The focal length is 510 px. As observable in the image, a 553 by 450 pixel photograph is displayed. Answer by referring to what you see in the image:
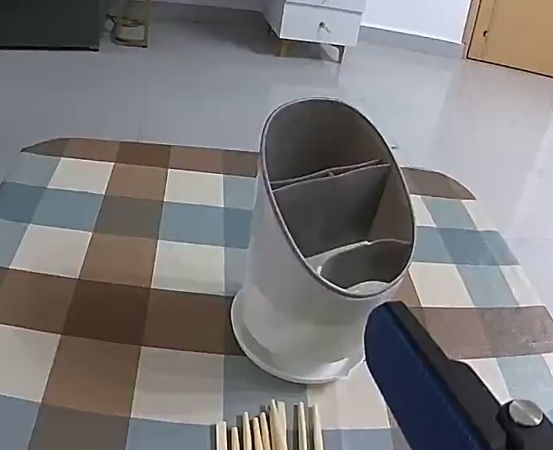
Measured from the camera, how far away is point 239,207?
0.533 metres

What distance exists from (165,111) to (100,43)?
2.054 feet

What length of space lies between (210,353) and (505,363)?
0.269m

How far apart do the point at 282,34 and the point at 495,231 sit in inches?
59.80

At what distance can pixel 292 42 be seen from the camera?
216.2 cm

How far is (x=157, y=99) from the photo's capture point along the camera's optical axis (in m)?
1.492

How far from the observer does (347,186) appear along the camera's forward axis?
34.3 centimetres

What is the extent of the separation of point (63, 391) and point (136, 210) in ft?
0.717

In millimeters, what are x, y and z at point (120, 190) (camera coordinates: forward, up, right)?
(513, 35, -162)

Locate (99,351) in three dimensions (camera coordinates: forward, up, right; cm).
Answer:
(35.1, -9.6, -12.6)

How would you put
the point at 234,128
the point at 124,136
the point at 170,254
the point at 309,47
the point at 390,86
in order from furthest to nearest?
the point at 309,47, the point at 390,86, the point at 234,128, the point at 124,136, the point at 170,254

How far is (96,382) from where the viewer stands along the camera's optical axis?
0.330 meters

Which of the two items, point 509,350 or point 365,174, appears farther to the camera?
point 509,350

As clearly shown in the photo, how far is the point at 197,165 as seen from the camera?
0.578m

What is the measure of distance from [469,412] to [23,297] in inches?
14.77

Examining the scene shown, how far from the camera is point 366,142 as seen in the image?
14.06 inches

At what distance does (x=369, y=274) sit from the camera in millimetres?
336

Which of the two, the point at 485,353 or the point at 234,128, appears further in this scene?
the point at 234,128

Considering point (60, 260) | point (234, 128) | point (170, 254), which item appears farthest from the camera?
point (234, 128)

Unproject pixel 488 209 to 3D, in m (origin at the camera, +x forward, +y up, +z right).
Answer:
(1.355, 0.028, 0.607)

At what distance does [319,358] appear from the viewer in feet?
1.139

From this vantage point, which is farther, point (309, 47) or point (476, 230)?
point (309, 47)

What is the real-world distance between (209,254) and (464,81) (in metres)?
2.184
